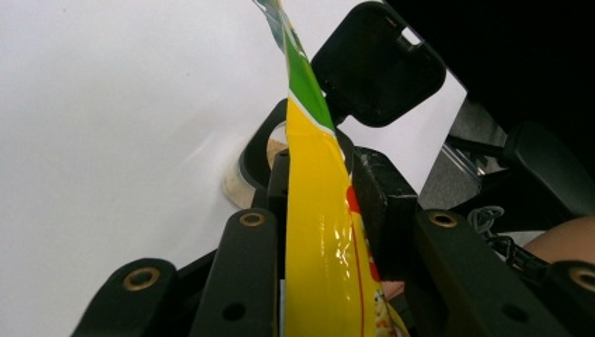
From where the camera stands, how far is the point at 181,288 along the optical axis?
67 millimetres

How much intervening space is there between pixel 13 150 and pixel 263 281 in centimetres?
25.1

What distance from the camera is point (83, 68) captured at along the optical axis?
24.5 cm

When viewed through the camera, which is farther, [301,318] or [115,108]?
[115,108]

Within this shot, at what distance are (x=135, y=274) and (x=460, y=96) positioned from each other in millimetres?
482

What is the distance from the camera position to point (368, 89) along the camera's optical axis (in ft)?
0.688

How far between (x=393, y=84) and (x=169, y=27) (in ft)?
0.711

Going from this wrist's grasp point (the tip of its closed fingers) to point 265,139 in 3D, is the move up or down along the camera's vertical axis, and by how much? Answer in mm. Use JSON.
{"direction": "up", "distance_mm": 22}

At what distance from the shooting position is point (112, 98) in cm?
24.8

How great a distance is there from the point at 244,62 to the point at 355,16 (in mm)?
156

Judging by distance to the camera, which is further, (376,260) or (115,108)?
(115,108)

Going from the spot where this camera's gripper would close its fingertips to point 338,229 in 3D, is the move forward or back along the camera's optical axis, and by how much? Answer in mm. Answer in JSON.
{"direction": "back", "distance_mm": 30}

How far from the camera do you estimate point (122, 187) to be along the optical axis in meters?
0.236

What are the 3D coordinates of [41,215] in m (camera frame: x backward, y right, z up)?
(-0.210, -0.178, -0.033)

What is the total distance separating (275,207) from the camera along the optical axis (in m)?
0.089

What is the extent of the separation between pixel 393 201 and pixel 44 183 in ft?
0.811

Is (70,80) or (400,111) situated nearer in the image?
(400,111)

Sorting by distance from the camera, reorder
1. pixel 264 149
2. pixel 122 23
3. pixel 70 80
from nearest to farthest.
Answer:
pixel 264 149
pixel 70 80
pixel 122 23

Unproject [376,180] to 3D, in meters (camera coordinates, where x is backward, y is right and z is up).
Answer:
(-0.086, 0.022, -0.003)

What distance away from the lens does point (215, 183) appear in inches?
10.49

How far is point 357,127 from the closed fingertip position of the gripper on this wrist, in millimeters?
247

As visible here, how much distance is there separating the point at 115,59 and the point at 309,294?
272mm

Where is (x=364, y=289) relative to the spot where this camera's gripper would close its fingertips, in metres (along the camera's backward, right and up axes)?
(0.037, 0.006, -0.028)

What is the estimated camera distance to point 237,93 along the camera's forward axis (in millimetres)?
297

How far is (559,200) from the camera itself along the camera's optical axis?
0.354 m

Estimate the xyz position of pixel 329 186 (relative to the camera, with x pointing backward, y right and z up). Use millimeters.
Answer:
(-90, 9, -5)

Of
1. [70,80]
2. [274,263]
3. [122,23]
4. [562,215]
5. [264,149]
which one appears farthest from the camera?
[562,215]
